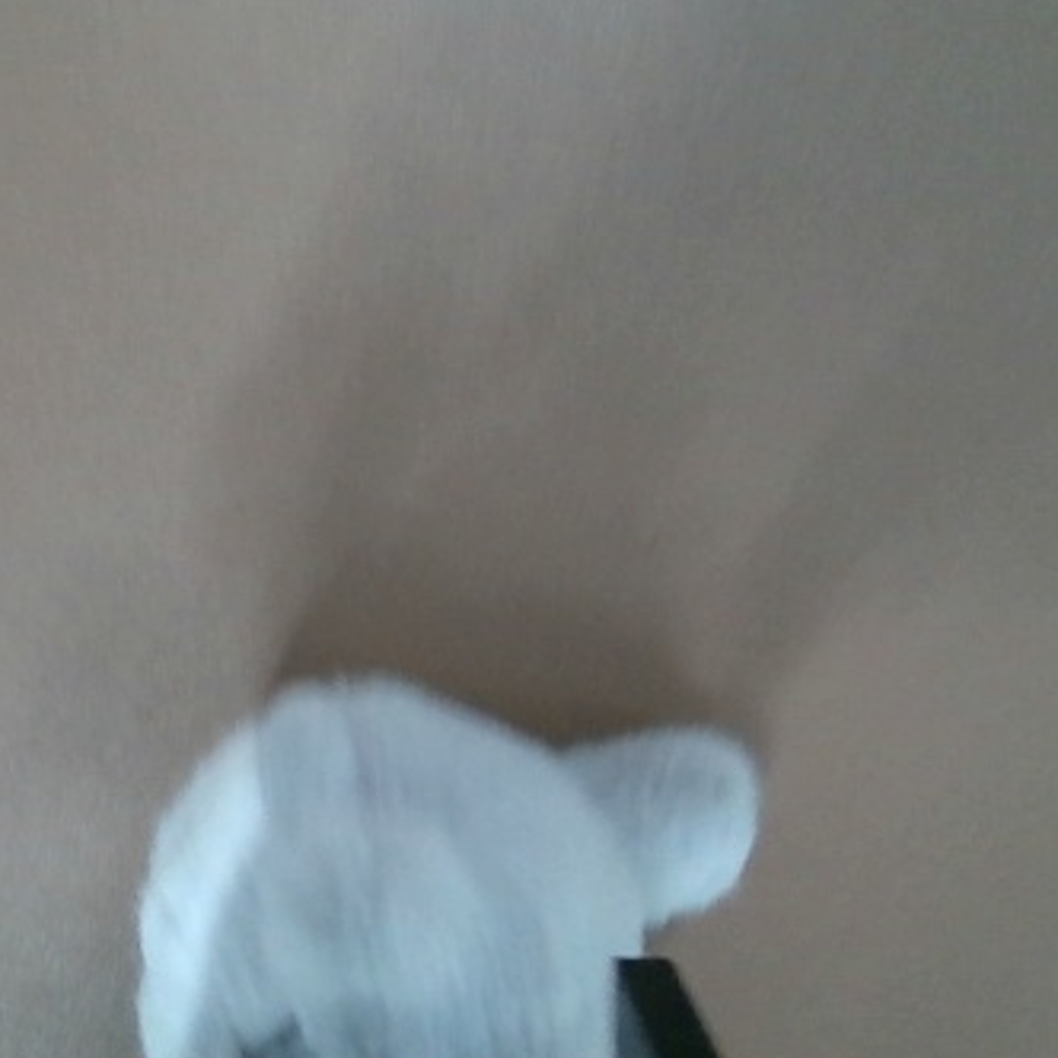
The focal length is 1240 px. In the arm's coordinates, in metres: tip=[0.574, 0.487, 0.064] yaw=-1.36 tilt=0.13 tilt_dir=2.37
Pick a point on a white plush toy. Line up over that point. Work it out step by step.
White plush toy: pixel (390, 1005)
Where the gripper would land: (298, 995)
Error right in the image ≈ 0.013 m
Error up in the image ≈ 0.003 m
Image right, in the arm's axes = (cos(yaw), sin(yaw)) = (cos(-1.36), sin(-1.36)) = (0.209, -0.978)
Image up, in the arm's axes = (-sin(yaw), cos(yaw)) = (0.978, 0.209)
Move = error right × image right + error up × image up = 0.013 × (0.209, -0.978) + 0.003 × (0.978, 0.209) = (0.006, -0.012) m
New position = tip + move = (0.574, 0.487) + (0.006, -0.012) = (0.580, 0.475) m
Length of the move = √(0.006² + (-0.012)²) = 0.013 m
Already lined up (within 0.02 m)? 0.013 < 0.02, so yes
